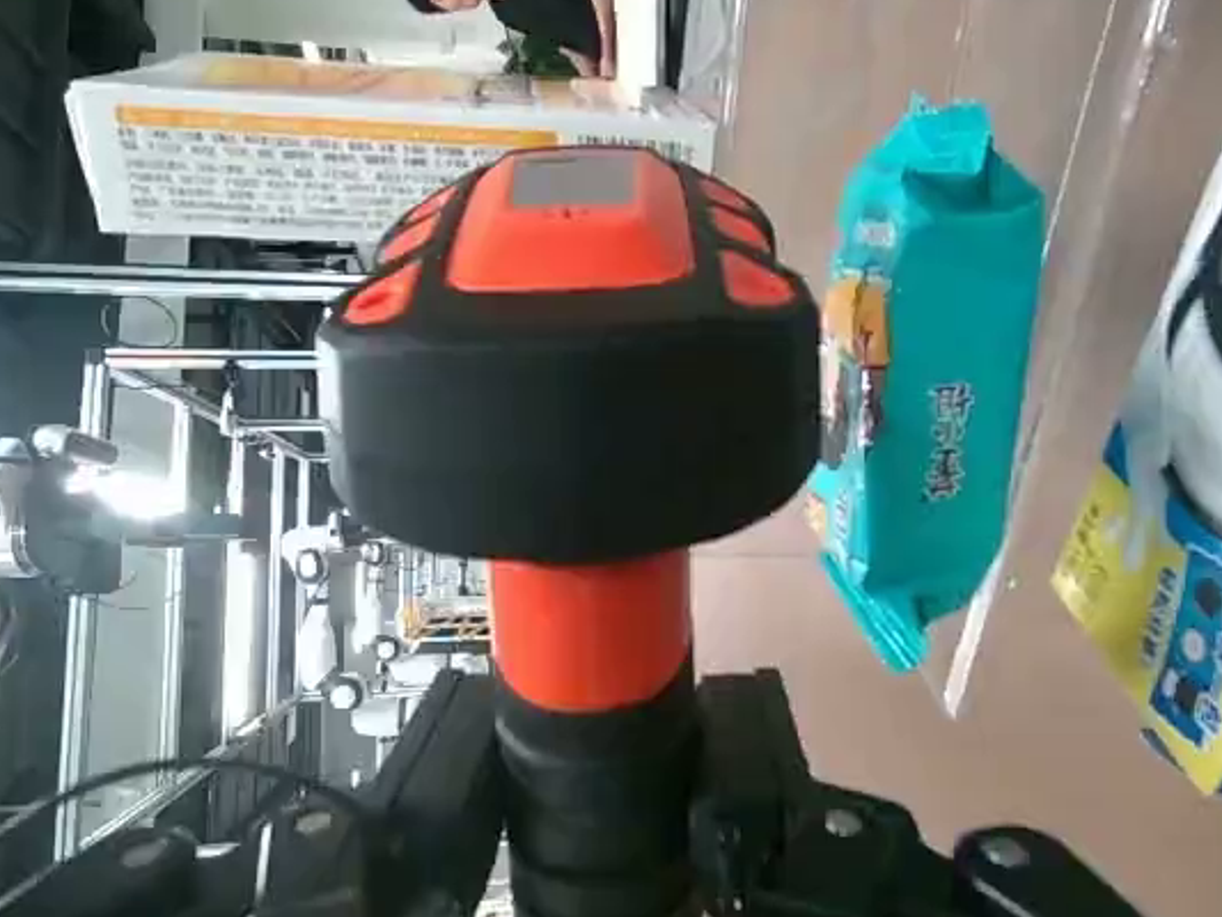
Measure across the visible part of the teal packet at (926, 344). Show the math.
True size ≈ 12.4 cm
Opposite edges: (884, 661), (958, 105)
Size in pixels = √((958 − 884)² + (661 − 105)²) = 561 px
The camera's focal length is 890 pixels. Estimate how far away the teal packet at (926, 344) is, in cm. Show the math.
Depth = focal length × true size / size in pixels = 890 × 12.4 / 561 = 19.7 cm
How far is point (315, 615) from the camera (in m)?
2.774
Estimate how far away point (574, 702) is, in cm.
10.9
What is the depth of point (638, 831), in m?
0.117
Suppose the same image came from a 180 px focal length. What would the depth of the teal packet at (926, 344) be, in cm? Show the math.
Depth = focal length × true size / size in pixels = 180 × 12.4 / 561 = 4.0 cm
